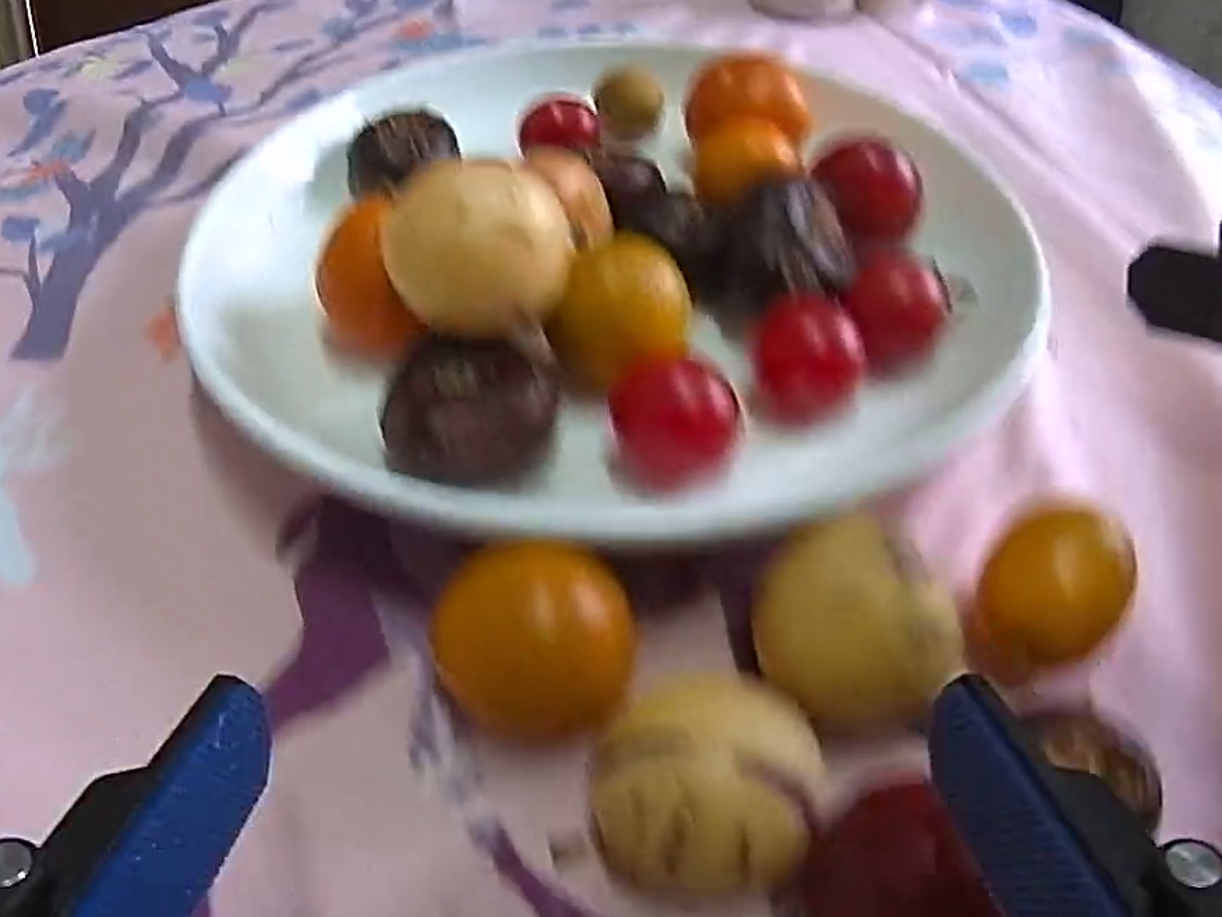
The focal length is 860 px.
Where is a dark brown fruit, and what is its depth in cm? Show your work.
Pixel: (466, 412)
Endpoints: (383, 407), (555, 416)
Apparent size = √((555 − 383)² + (416 − 407)²) = 172 px
Real size ≈ 3.9 cm
Depth = focal length × real size ÷ apparent size = 860 × 3.9 ÷ 172 = 19.5 cm
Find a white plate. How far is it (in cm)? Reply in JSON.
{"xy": [249, 317], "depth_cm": 23.0}
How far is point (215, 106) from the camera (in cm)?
39.5
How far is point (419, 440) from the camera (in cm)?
18.2
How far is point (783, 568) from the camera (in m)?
0.16
